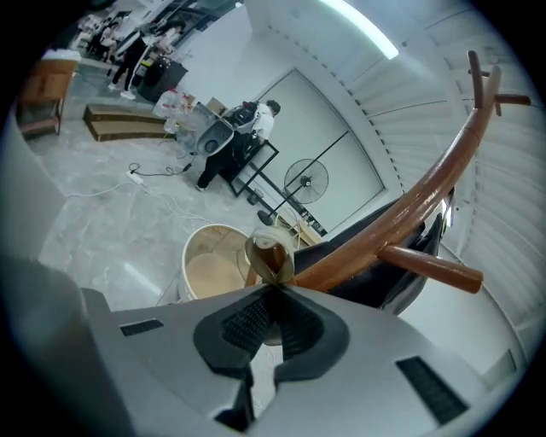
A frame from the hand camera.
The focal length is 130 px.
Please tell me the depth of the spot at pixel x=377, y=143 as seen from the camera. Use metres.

Around 2.53 metres.

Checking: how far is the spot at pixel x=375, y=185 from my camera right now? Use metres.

Around 3.31 metres.

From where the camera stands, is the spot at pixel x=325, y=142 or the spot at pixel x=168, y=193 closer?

The spot at pixel x=168, y=193.

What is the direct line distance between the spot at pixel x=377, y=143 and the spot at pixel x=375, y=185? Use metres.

Around 1.28 metres.

